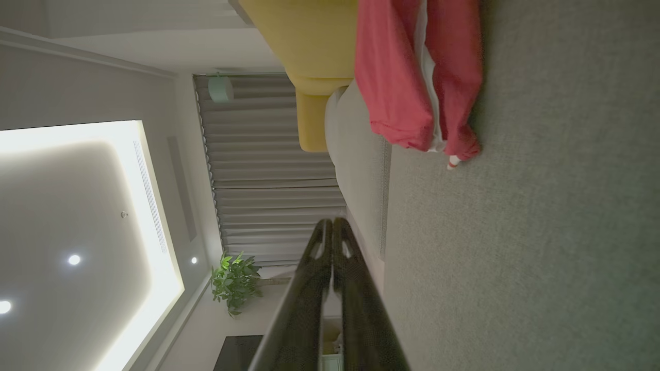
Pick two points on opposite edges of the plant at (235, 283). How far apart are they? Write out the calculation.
True size ≈ 74.4 cm
Opposite edges: (235, 258), (237, 314)
Size in the image = √((237 − 235)² + (314 − 258)²) = 56 px
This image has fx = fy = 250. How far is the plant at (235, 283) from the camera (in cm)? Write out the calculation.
Distance from the camera = focal length × true size ÷ size in the image = 250 × 74.4 ÷ 56 = 332.1 cm
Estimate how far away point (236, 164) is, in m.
3.71
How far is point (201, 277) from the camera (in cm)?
406.7
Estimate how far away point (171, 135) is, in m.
3.27
